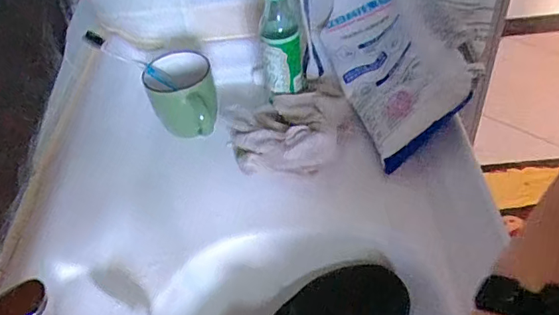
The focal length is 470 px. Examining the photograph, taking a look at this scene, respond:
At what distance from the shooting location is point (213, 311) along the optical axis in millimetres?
528

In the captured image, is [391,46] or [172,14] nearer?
[391,46]

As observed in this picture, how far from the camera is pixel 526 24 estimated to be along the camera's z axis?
1.967 meters

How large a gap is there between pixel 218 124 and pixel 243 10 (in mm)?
172

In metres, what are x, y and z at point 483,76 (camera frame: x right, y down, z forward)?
(0.220, -0.087, 0.511)

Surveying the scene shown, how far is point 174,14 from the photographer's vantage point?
681 millimetres

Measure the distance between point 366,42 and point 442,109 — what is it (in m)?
0.169

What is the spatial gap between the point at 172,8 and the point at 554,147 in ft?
4.466

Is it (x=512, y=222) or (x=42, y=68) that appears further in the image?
(x=512, y=222)

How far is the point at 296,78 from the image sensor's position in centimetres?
59.2

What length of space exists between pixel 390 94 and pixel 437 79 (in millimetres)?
57

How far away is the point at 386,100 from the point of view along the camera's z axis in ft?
1.840

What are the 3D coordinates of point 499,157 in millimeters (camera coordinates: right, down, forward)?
(711, 1, 1533)

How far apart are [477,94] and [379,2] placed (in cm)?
20.9

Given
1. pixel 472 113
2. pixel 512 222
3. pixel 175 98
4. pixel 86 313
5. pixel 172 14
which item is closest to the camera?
pixel 86 313

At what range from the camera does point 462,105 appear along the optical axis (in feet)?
1.698

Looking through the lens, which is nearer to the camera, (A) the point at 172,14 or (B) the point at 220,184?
(B) the point at 220,184

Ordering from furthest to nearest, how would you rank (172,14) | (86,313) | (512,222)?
1. (512,222)
2. (172,14)
3. (86,313)

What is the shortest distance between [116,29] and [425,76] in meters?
0.442

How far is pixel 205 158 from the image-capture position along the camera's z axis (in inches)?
23.93

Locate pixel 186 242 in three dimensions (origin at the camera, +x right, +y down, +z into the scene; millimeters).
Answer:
(-106, 97, 541)

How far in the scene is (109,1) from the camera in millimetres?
662

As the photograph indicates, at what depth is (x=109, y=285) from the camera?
0.479 metres
